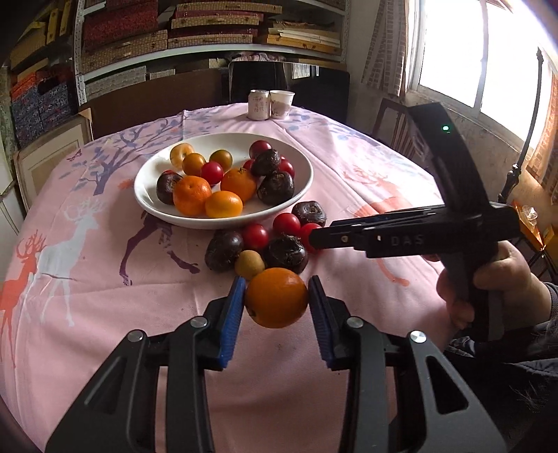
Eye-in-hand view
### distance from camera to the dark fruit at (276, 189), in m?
0.252 m

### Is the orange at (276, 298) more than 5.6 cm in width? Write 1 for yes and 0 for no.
0

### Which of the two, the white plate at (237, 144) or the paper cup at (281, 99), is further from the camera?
The paper cup

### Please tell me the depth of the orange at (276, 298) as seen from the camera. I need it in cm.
10.6 cm

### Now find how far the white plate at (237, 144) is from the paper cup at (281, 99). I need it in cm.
28.6 cm

